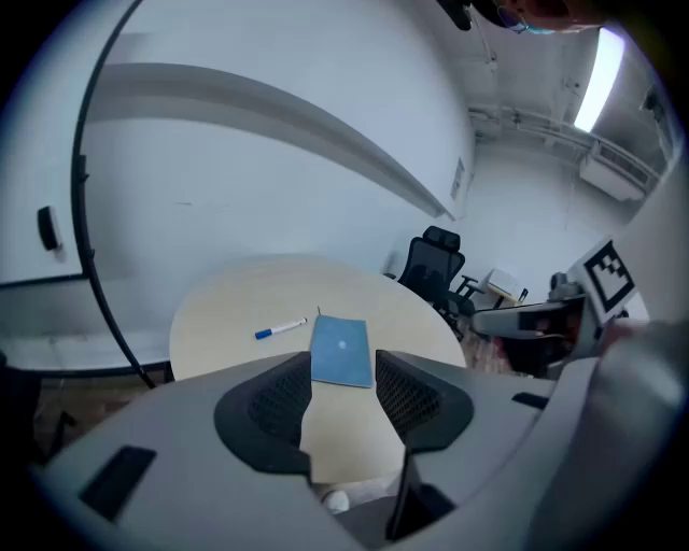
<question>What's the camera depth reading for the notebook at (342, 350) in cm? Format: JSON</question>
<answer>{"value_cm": 41.1}</answer>
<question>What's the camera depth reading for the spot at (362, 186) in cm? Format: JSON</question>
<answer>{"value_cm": 105.5}</answer>
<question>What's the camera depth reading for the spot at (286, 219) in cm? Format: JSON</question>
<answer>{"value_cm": 85.9}</answer>
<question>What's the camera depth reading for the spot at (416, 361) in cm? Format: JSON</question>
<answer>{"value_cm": 7.5}</answer>
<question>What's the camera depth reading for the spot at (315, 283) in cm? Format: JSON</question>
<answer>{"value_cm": 73.0}</answer>
